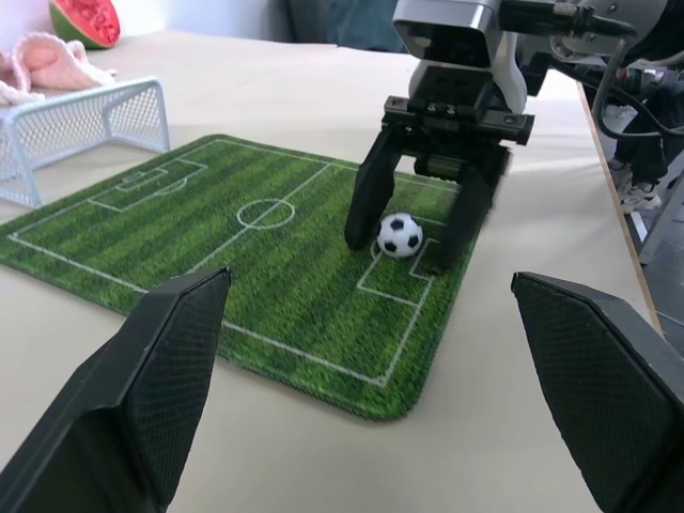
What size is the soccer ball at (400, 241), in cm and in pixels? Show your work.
Actual span ≈ 2.5 cm
Edge pixels: (400, 213), (400, 258)
Span in pixels = 258 − 213 = 45 px
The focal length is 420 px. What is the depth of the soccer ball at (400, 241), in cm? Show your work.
Depth = focal length × actual span / span in pixels = 420 × 2.5 / 45 = 23.3 cm
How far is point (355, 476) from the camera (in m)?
0.126
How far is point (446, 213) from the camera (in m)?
0.262
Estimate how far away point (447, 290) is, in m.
0.200
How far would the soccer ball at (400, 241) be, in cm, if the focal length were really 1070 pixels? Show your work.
Depth = focal length × actual span / span in pixels = 1070 × 2.5 / 45 = 59.4 cm
